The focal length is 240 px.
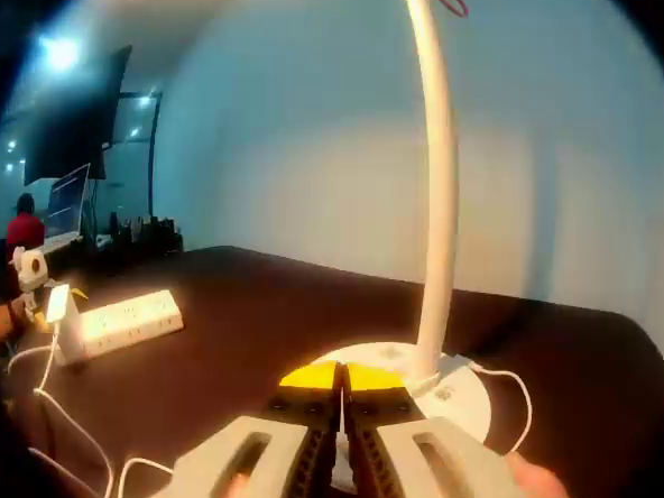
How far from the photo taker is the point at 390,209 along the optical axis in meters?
0.42

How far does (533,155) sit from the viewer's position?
0.24 meters

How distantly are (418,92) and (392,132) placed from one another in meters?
0.10

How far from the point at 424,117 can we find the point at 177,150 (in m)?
1.44

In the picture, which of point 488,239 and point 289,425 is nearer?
point 289,425

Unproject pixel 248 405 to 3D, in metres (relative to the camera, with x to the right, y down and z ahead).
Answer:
(-0.064, 0.116, 0.142)

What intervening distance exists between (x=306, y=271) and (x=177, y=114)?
154.0 centimetres

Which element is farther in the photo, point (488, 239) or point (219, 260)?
point (219, 260)

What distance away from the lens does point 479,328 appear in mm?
232

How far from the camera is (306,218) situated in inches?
21.92

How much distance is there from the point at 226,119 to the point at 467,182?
837 millimetres

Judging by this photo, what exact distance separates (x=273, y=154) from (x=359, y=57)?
0.34m

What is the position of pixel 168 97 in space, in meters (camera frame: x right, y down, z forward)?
(-1.437, -1.332, 1.375)

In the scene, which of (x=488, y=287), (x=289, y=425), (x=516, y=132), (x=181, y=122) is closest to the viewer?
(x=289, y=425)

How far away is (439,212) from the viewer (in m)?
0.12

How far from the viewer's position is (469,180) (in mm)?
323

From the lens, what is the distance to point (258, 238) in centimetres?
69.8

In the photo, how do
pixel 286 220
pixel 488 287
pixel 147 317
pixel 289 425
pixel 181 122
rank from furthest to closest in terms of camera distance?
pixel 181 122 > pixel 286 220 > pixel 488 287 > pixel 147 317 > pixel 289 425

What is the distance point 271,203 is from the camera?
631 mm

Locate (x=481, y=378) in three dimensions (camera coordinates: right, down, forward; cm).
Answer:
(12.6, 10.9, 14.9)

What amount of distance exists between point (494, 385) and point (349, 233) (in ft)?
1.29

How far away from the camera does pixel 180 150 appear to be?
1.13 metres
